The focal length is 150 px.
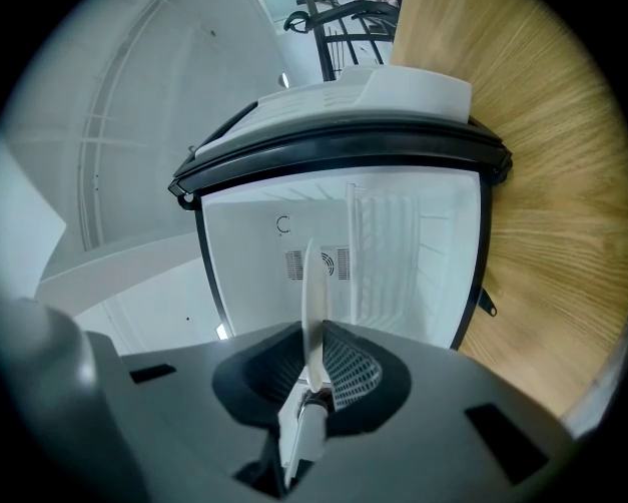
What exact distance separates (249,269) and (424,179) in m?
0.35

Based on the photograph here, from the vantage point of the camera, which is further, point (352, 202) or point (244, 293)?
point (244, 293)

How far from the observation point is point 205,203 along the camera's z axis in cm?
20.9

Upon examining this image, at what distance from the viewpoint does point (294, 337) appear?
0.09 metres

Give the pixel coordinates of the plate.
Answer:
(312,287)

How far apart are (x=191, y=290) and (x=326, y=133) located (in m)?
2.89

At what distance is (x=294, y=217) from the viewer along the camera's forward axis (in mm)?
390

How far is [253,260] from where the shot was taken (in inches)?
13.17

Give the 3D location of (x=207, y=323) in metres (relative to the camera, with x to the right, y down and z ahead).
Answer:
(-1.919, 1.299, 2.262)

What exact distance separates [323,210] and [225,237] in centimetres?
23.1

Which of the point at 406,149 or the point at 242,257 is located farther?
the point at 242,257

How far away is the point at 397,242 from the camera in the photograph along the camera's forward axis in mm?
347

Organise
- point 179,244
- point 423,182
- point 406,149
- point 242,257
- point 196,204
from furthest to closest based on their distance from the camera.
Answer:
point 179,244
point 242,257
point 196,204
point 423,182
point 406,149

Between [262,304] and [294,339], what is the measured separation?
0.30 meters

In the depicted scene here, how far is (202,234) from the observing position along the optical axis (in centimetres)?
22.1

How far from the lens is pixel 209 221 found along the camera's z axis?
0.725 ft

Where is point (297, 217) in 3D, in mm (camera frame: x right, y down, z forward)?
(-42, -88, 388)

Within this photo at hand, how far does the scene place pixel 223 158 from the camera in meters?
0.14
